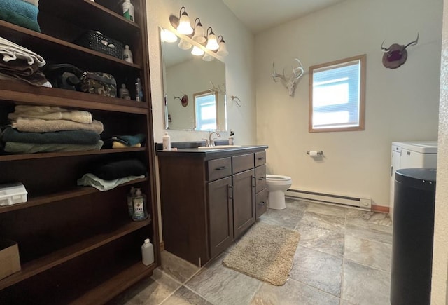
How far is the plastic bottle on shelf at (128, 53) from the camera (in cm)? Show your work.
Opposite edges: (126, 44), (128, 62)
Real size: about 12.1 cm
Size in the image = sqrt((128 - 126)^2 + (62 - 44)^2) = 18 px
Focal length: about 190 px
Distance = focal length * real size / size in the image = 190 * 12.1 / 18 = 127.7 cm
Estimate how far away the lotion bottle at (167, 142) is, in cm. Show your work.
Opposite edges: (166, 132), (167, 150)
Real size: about 14.8 cm
Size in the image = sqrt((167 - 166)^2 + (150 - 132)^2) = 18 px
Distance = focal length * real size / size in the image = 190 * 14.8 / 18 = 156.2 cm
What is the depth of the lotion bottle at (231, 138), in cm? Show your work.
Opposite edges: (231, 129), (230, 145)
Real size: about 19.0 cm
Size in the image = sqrt((231 - 230)^2 + (145 - 129)^2) = 16 px
Distance = focal length * real size / size in the image = 190 * 19.0 / 16 = 225.6 cm
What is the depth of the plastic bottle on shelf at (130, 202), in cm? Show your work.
Opposite edges: (132, 186), (129, 216)
Real size: about 21.2 cm
Size in the image = sqrt((132 - 129)^2 + (216 - 186)^2) = 30 px
Distance = focal length * real size / size in the image = 190 * 21.2 / 30 = 134.3 cm
